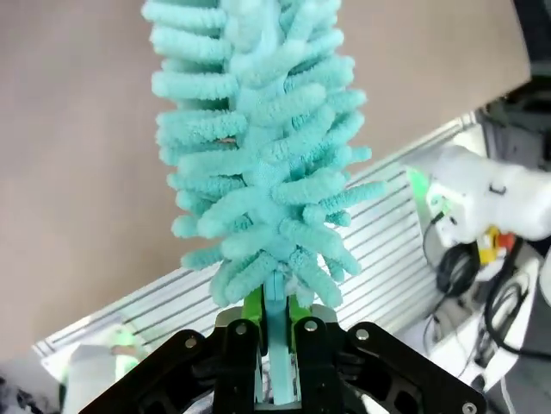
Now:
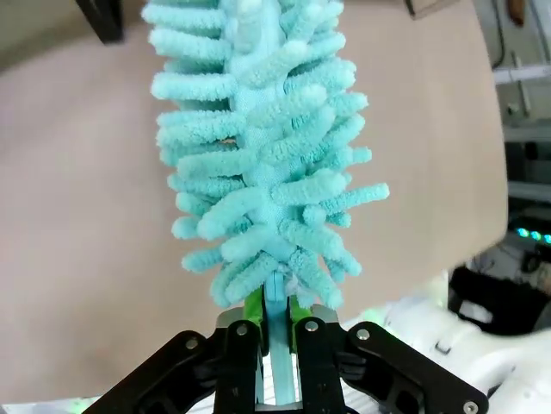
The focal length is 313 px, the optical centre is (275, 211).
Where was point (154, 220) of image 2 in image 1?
hidden
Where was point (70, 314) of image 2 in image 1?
[99, 194]
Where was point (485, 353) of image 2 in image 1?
[541, 189]
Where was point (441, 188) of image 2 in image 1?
[461, 21]
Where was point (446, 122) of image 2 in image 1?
out of view
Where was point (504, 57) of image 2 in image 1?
out of view
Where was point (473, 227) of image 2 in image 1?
[499, 64]
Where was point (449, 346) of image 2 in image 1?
[504, 188]
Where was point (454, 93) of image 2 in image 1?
out of view
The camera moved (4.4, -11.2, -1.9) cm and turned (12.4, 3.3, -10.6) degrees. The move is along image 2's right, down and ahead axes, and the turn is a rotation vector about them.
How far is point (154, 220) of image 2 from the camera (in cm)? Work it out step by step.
Match in image 1: hidden, so can't triangulate
Depth: about 31.8 cm
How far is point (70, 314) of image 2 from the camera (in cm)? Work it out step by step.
Match in image 1: (99, 194)
Lens distortion: too large to triangulate
Depth: about 30.0 cm
